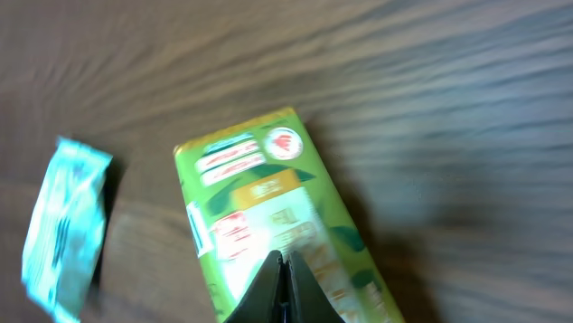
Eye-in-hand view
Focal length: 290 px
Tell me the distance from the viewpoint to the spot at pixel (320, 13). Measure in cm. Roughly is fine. 16 centimetres
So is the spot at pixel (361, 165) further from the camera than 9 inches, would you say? no
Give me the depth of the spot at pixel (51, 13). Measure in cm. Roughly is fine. 29 centimetres
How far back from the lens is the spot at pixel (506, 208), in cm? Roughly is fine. 12 centimetres
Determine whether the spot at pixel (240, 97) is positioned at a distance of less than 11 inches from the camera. yes
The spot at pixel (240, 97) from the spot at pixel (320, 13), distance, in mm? 65 millimetres
